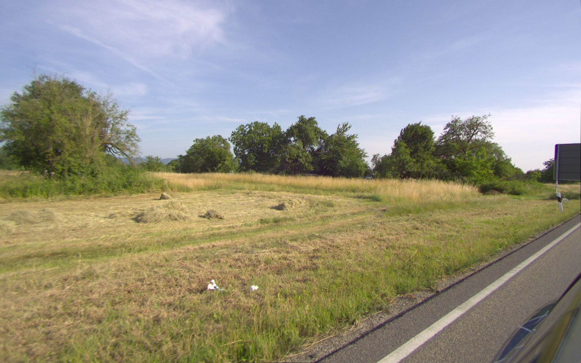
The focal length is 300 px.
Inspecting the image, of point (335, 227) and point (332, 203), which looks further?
point (332, 203)

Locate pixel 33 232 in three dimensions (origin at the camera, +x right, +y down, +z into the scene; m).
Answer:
(-7.42, 1.52, 8.79)

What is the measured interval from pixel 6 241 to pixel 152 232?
339cm

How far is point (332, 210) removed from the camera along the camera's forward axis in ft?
48.4

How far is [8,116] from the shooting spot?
18084 millimetres

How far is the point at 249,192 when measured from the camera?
22261 millimetres

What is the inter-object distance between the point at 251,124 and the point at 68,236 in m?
59.0

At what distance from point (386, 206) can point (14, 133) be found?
22.3 meters

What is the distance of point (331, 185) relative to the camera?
2723cm

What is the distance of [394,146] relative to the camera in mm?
39112

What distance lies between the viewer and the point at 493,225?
31.0 ft

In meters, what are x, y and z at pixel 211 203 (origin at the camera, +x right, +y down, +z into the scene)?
(-4.12, 1.35, 16.60)

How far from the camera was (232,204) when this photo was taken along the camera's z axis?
1664cm

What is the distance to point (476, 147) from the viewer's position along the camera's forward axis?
43853mm

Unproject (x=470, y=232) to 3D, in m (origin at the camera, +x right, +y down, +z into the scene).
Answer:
(5.29, 1.50, 8.66)

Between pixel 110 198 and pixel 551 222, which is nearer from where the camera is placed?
pixel 551 222

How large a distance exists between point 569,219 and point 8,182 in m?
26.4

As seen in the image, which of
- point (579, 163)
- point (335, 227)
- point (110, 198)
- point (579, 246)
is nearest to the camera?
point (579, 246)

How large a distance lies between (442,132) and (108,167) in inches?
1814

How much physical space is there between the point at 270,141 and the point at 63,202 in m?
46.6

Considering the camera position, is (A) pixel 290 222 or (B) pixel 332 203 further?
(B) pixel 332 203

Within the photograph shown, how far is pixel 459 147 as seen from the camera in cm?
4380

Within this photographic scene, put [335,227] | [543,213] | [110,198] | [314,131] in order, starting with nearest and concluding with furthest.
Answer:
[335,227] → [543,213] → [110,198] → [314,131]
